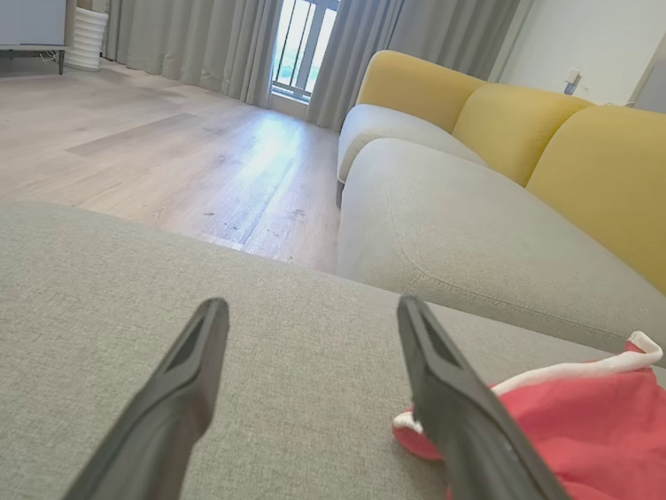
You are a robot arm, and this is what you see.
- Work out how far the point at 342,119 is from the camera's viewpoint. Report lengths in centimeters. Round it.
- Maybe 355 centimeters.
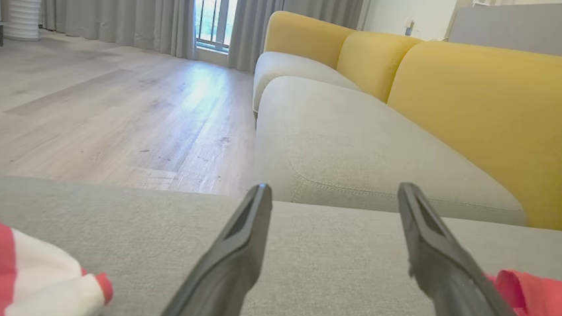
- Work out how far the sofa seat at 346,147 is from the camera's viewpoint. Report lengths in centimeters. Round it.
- Maybe 67 centimeters.
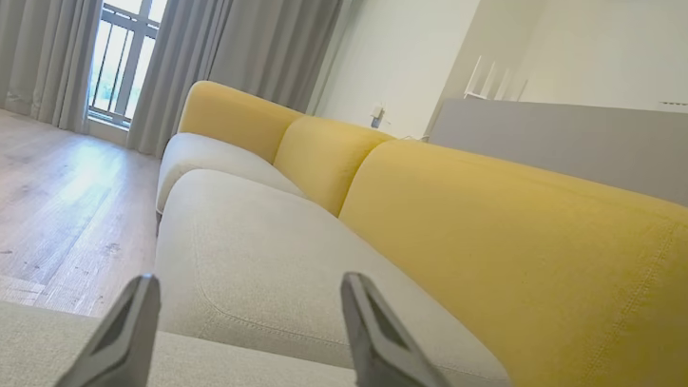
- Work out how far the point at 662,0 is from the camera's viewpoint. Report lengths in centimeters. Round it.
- Maybe 162 centimeters.
